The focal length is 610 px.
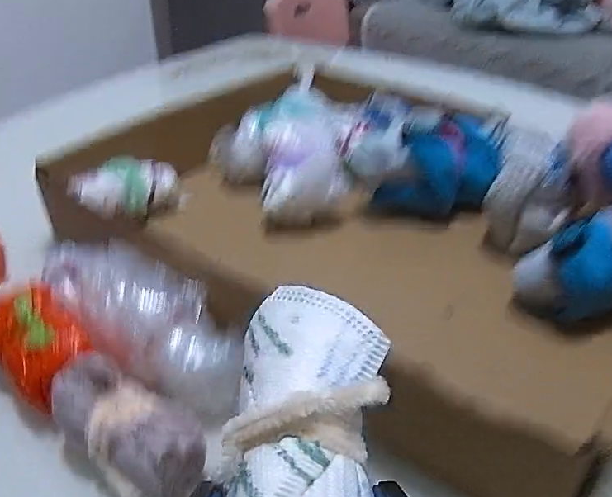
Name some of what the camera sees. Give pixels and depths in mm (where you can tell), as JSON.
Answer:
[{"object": "cream band", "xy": [302, 445]}, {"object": "mauve sock roll", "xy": [129, 428], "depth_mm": 183}]

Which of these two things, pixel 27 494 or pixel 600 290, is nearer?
pixel 27 494

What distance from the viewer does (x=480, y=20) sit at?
121.4 centimetres

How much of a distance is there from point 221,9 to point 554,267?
2312mm

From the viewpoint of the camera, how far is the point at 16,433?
21.8 cm

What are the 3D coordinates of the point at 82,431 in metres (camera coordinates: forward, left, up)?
(0.188, 0.075, -0.059)

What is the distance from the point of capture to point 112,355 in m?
0.22

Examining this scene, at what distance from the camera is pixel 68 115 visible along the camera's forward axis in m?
0.57

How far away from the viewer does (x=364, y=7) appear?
140.6cm

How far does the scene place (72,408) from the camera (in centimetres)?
19.1

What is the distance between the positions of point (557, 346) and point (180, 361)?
0.503 ft

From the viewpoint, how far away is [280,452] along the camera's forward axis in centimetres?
12.5

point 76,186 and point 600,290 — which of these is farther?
point 76,186

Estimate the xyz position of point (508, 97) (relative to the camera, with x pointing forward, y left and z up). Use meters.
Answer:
(0.546, -0.188, 0.148)

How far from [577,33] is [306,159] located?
3.676 feet

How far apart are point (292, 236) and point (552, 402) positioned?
0.530 ft

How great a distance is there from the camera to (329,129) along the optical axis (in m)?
0.37

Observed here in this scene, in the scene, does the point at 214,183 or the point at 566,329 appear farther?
the point at 214,183
